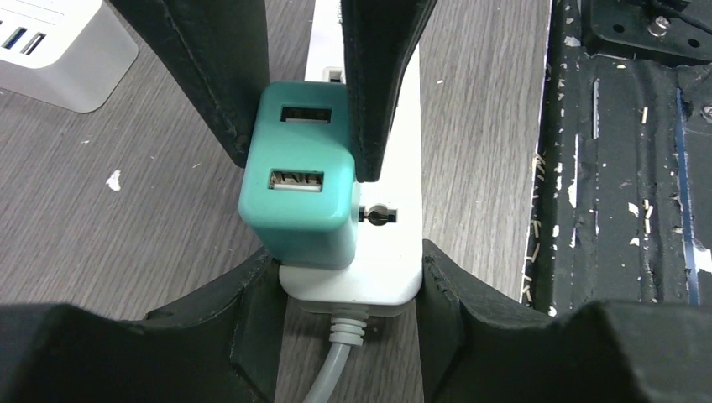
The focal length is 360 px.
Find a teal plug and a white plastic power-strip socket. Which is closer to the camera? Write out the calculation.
Teal plug: at (300, 185), depth ~ 8.4 cm
White plastic power-strip socket: at (67, 45), depth ~ 15.5 cm
Compare the depths: 8.4 < 15.5
Closer to the camera: teal plug
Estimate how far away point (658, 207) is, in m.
0.169
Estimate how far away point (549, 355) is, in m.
0.048
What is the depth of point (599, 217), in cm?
16.7
